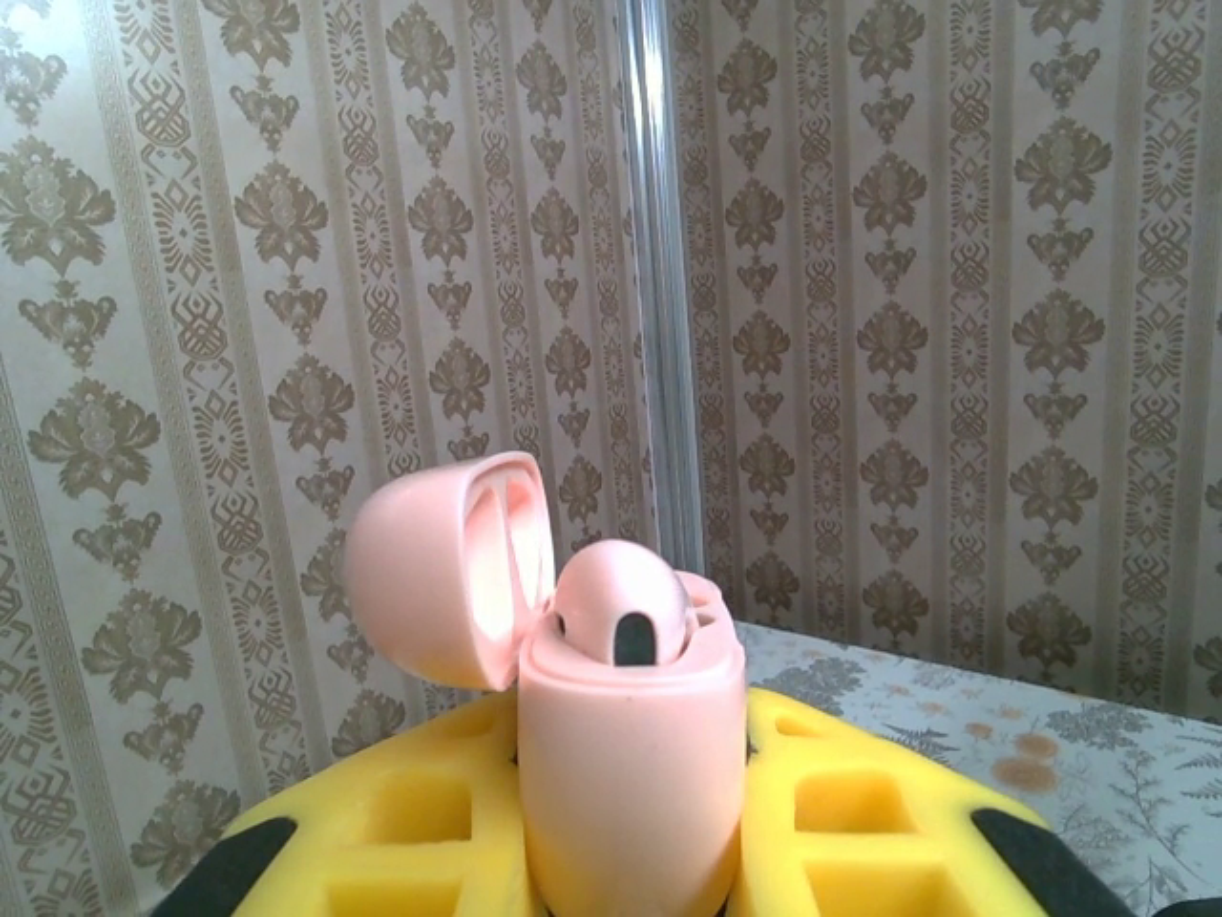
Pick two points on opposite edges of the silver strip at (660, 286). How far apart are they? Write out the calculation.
Physical span ≈ 5.4 cm
Opposite edges: (637, 288), (685, 284)
Span in the image = √((685 - 637)² + (288 - 284)²) = 48 px
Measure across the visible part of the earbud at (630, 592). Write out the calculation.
Physical span ≈ 1.1 cm
Opposite edges: (597, 659), (650, 553)
Span in the image = √((650 - 597)² + (659 - 553)²) = 119 px
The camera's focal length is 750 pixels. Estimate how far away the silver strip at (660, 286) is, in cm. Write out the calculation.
Depth = focal length · physical span / span in the image = 750 · 5.4 / 48 = 84.4 cm
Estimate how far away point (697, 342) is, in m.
0.85
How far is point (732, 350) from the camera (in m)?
0.83
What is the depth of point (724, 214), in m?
0.80
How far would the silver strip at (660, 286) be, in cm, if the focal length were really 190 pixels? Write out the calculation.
Depth = focal length · physical span / span in the image = 190 · 5.4 / 48 = 21.4 cm
